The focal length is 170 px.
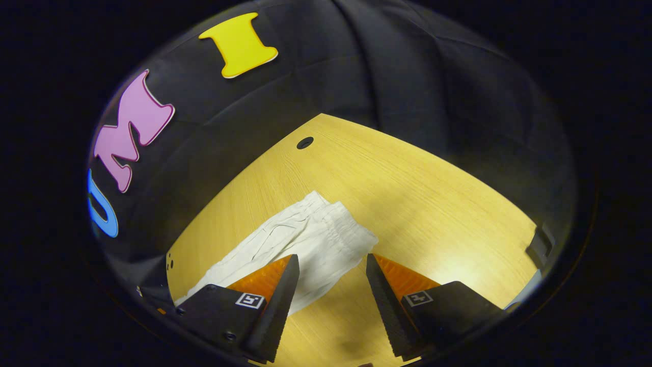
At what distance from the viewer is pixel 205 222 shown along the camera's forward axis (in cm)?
40.8

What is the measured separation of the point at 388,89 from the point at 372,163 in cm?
40.7

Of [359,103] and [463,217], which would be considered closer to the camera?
[463,217]

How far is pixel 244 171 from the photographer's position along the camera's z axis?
0.491m

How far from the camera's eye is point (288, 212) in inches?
11.07

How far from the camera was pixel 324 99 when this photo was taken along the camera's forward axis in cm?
50.5

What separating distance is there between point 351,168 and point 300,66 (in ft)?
1.344

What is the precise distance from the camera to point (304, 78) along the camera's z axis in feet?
1.318

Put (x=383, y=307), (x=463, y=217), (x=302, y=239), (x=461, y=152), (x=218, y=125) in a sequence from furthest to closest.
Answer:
(x=461, y=152)
(x=218, y=125)
(x=302, y=239)
(x=463, y=217)
(x=383, y=307)

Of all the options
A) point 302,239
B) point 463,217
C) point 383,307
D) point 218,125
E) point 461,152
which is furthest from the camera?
point 461,152

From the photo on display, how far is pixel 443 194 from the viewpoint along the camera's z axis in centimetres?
17.8

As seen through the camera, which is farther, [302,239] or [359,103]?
[359,103]

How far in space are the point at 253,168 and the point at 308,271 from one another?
39.0 centimetres

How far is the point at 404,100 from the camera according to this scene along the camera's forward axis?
0.442 metres

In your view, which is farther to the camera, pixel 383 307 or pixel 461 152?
pixel 461 152

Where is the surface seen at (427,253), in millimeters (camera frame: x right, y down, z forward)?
(114, 85, 145)

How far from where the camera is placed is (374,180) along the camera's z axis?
244mm

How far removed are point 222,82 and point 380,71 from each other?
494mm

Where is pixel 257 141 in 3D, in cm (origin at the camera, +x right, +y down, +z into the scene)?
(-22.3, -16.7, 46.9)

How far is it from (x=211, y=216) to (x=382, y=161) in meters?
0.507

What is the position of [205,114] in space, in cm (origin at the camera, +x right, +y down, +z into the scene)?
(-32.1, -21.7, 29.9)

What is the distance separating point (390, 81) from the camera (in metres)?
0.413

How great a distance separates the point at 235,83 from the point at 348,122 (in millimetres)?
337
